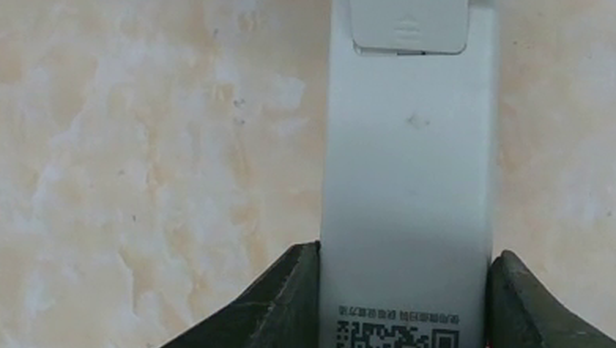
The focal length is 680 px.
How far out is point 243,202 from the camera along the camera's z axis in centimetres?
26.7

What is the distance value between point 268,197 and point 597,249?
4.77 inches

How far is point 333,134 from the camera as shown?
0.14 m

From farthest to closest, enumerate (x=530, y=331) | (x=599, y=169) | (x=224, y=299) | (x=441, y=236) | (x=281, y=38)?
(x=224, y=299) > (x=281, y=38) > (x=599, y=169) > (x=441, y=236) > (x=530, y=331)

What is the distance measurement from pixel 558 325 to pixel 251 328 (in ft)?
0.15

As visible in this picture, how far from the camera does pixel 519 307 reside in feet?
0.34

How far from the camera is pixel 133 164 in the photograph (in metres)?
0.29

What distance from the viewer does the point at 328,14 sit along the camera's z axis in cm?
24.6

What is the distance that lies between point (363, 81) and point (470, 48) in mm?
23

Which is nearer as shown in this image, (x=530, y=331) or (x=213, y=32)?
(x=530, y=331)

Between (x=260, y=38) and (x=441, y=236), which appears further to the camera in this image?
(x=260, y=38)

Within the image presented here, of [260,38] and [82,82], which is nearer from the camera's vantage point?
[260,38]

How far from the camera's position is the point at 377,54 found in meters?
0.14

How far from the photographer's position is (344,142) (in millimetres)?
140

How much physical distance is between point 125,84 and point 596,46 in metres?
0.18

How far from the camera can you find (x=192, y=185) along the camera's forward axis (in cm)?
27.6

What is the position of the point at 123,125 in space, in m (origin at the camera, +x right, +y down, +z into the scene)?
(-0.073, -0.020, 0.287)

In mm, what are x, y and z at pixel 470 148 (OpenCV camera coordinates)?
(32, -5, 132)

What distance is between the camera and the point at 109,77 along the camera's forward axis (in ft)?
0.94

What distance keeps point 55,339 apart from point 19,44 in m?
0.13

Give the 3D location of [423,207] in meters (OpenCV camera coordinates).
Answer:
(0.023, 0.007, 0.134)

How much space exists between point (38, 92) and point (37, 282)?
3.26 inches

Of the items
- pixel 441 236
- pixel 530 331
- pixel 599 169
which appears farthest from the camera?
pixel 599 169
